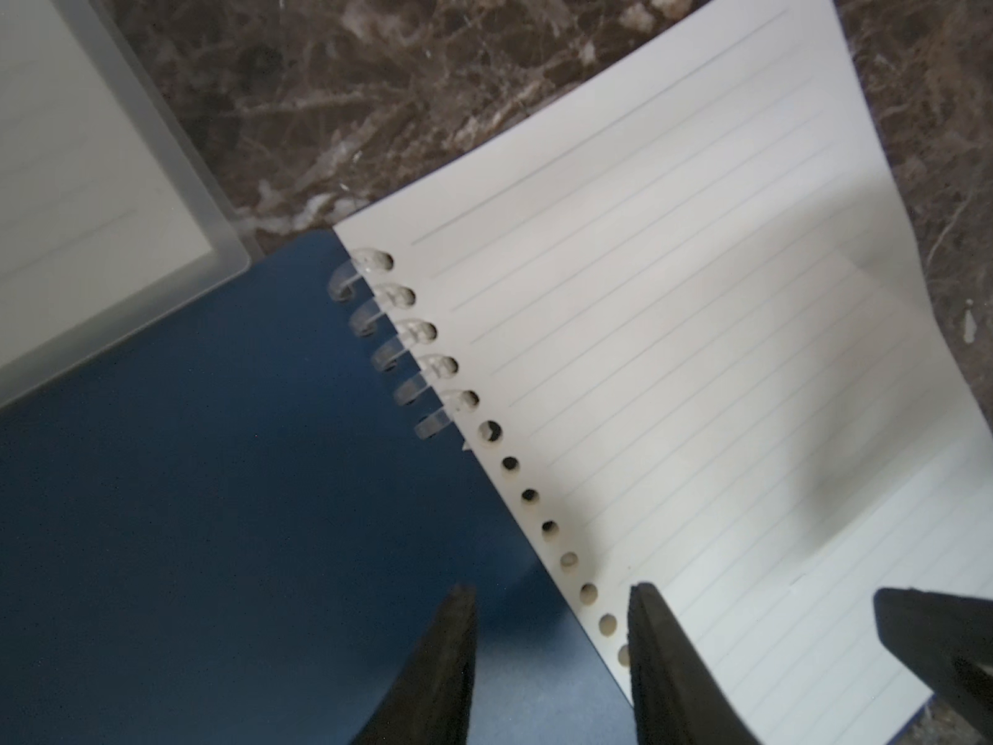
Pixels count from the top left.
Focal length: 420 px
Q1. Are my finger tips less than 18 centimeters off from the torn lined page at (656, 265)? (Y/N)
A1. Y

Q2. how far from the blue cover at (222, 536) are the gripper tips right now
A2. That's about 8.1 centimeters.

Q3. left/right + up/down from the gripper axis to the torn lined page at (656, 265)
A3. The gripper should go 3.0 centimeters right and 5.9 centimeters up.

